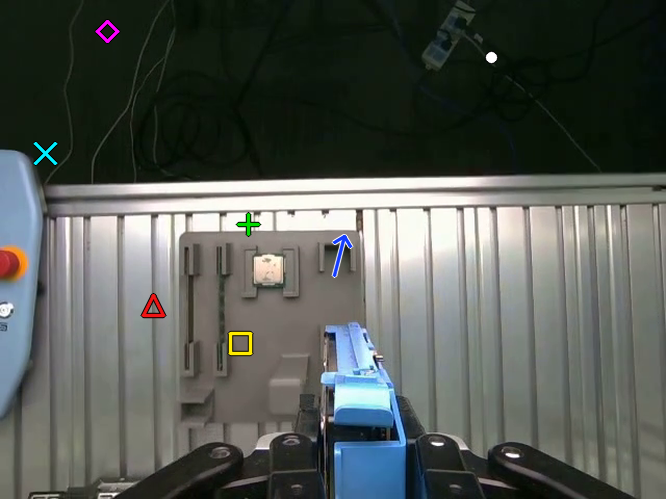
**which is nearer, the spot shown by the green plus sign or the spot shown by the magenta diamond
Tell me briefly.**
The spot shown by the green plus sign.

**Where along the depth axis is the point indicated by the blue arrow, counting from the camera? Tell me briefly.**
Depth: 47.8 centimeters.

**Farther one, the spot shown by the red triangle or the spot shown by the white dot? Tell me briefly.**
The spot shown by the white dot, it's more distant.

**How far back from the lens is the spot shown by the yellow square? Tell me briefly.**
It's roughly 46.7 centimeters from the lens.

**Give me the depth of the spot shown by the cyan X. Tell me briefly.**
I'd say 132.5 centimeters.

